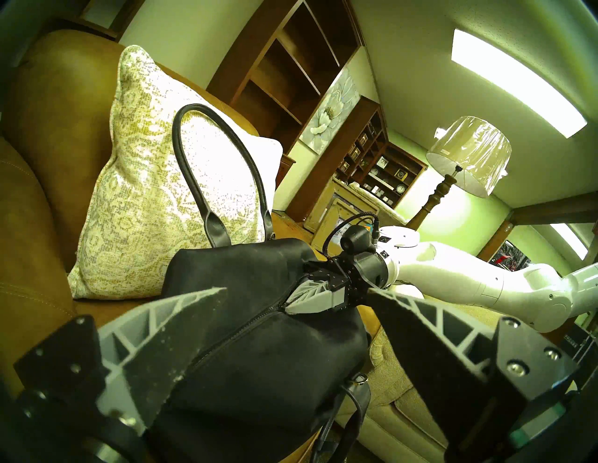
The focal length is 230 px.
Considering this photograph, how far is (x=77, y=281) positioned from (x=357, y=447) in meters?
1.298

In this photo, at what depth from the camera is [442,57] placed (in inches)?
73.47

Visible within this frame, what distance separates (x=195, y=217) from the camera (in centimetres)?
37.4

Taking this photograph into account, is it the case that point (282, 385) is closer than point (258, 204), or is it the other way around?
point (282, 385)

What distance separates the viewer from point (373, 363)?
0.831 meters

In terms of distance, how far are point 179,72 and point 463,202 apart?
4748 millimetres

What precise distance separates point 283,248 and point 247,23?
182.4cm

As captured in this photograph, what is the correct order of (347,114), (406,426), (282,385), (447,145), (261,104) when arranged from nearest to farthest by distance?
(282,385) < (406,426) < (447,145) < (261,104) < (347,114)

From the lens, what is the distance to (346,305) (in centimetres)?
30.6

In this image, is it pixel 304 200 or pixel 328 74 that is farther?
pixel 304 200

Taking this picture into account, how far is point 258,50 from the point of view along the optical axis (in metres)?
1.335

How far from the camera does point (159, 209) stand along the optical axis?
1.110 ft

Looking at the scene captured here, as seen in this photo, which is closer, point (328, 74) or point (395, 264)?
point (395, 264)

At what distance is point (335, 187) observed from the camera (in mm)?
1278

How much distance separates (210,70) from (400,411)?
2226 millimetres

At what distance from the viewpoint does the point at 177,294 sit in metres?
0.188

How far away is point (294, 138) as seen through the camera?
7.303ft

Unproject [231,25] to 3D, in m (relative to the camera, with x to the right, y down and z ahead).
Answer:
(-0.448, -1.387, 1.314)

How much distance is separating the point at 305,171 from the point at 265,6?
2276 millimetres

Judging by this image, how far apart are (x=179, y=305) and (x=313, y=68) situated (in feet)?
8.518

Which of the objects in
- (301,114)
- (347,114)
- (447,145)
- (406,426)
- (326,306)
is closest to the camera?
(326,306)

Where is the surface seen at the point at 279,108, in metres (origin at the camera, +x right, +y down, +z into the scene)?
(-0.155, -1.090, 1.970)

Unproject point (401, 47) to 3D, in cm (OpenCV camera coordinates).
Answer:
(111.8, -196.7, 210.3)
